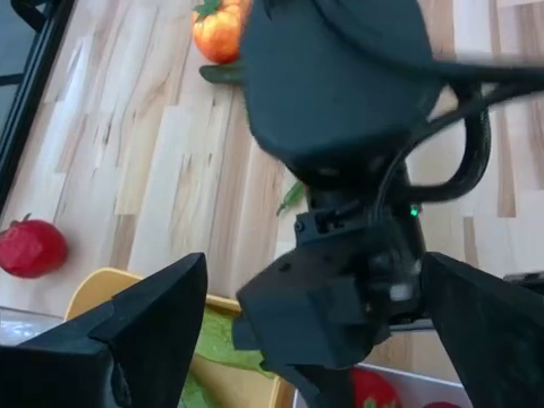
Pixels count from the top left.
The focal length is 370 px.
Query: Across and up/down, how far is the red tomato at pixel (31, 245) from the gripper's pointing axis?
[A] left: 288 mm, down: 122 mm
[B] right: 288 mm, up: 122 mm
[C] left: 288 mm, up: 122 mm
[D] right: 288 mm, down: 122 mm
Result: A
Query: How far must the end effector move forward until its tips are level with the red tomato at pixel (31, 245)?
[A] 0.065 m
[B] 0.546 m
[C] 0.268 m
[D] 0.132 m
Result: C
